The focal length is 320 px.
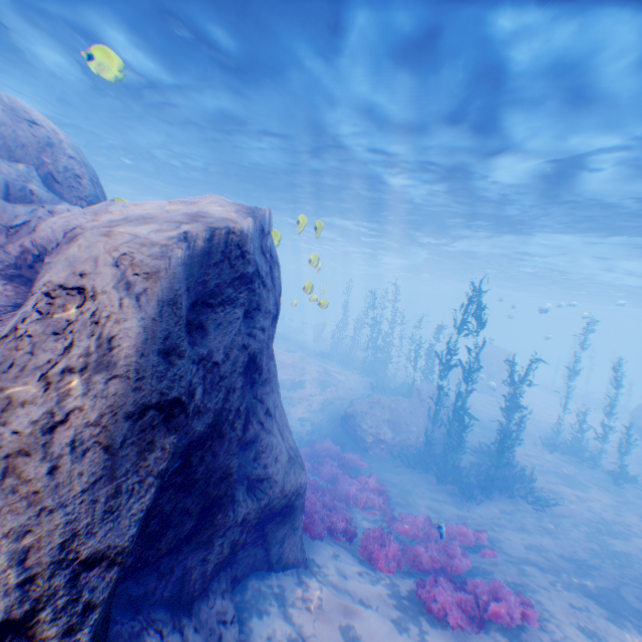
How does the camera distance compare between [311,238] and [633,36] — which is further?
[311,238]

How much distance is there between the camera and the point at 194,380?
135 inches

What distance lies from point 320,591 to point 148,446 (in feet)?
17.7

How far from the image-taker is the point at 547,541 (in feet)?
33.0

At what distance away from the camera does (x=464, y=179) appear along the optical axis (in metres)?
15.9

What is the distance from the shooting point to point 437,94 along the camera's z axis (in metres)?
10.4

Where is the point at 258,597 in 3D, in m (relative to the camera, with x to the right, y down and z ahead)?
(-1.05, 4.62, 5.37)

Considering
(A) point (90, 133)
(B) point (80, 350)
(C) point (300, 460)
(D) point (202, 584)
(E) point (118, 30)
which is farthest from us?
(A) point (90, 133)

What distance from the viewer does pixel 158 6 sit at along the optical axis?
9.09 m

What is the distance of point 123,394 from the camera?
8.29ft

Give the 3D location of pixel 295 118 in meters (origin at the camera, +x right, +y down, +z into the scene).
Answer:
(-1.08, -8.50, 13.50)

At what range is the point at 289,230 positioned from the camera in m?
37.6

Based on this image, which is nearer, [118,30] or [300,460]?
[300,460]

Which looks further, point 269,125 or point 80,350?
point 269,125

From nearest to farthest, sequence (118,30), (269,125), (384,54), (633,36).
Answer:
(633,36)
(384,54)
(118,30)
(269,125)

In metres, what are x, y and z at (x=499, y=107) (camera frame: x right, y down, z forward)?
(5.79, -6.93, 10.43)

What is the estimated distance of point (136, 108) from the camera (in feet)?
50.5

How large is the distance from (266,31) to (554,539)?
17.7 metres

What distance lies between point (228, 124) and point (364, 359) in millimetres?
19131

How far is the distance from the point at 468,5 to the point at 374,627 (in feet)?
42.4

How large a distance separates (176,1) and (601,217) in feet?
68.6

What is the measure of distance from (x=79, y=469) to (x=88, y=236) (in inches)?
86.4

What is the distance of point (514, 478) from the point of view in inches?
517
